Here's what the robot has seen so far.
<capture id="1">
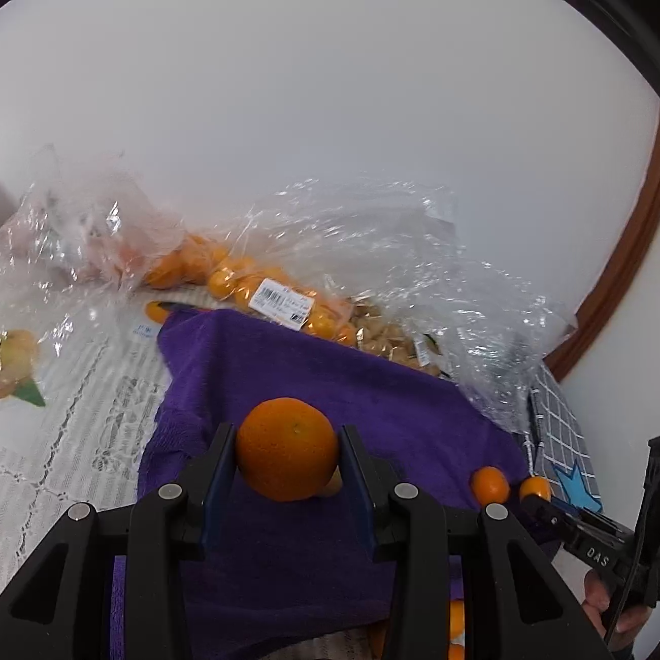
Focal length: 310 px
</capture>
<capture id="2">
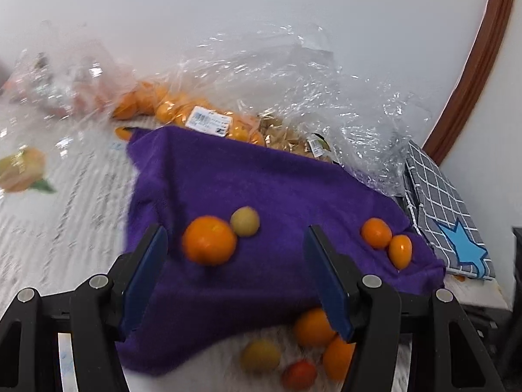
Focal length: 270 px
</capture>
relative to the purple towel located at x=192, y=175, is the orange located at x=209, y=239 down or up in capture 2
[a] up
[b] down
[b] down
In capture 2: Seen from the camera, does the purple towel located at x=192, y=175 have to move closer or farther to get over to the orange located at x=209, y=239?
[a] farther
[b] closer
[b] closer
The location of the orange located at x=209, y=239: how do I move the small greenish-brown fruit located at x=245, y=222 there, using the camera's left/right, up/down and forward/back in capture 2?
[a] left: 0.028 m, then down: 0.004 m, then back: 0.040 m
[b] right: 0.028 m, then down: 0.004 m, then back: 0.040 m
[a] left: 0.028 m, then down: 0.004 m, then back: 0.040 m
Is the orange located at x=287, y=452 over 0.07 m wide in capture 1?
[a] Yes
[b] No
[b] No
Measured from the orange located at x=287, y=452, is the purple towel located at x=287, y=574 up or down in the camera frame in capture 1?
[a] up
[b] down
[b] down
